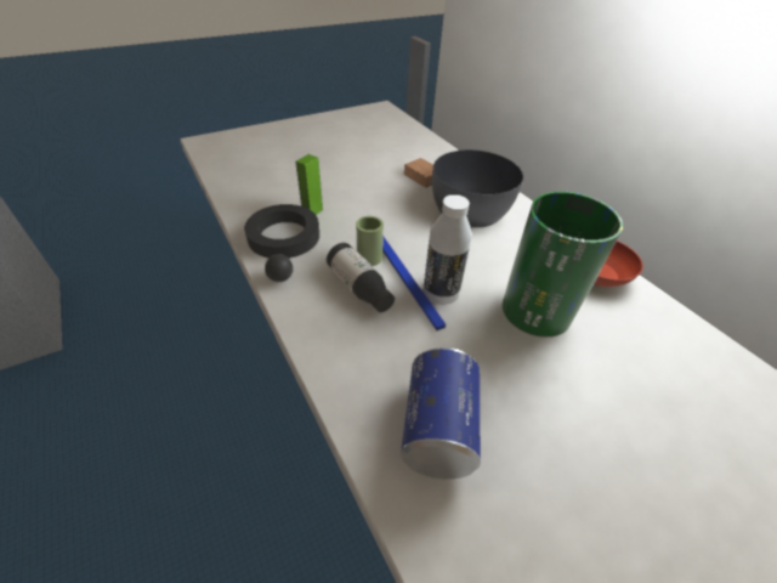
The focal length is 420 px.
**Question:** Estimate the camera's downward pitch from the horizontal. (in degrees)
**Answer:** 44 degrees

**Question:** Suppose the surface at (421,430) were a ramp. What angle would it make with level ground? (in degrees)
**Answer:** 34 degrees

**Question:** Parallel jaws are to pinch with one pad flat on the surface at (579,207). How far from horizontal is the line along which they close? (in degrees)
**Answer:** 0 degrees

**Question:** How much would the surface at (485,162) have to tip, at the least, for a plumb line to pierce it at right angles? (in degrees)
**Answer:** 86 degrees

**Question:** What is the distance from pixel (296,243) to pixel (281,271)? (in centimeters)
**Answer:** 7 cm

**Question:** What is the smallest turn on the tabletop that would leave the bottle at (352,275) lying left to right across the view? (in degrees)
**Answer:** 54 degrees

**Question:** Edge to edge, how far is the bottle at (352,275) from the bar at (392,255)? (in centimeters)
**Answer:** 4 cm

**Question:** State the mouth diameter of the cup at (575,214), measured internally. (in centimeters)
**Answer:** 9 cm

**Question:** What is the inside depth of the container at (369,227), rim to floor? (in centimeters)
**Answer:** 6 cm

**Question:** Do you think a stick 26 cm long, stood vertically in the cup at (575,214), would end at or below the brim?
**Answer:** no

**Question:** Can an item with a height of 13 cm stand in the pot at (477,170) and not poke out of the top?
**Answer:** no

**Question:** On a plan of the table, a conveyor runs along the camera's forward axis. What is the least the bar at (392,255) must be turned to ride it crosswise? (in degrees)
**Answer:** 66 degrees

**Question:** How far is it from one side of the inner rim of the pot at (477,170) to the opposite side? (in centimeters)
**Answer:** 15 cm

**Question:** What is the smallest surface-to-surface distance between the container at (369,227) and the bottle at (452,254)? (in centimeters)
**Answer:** 8 cm

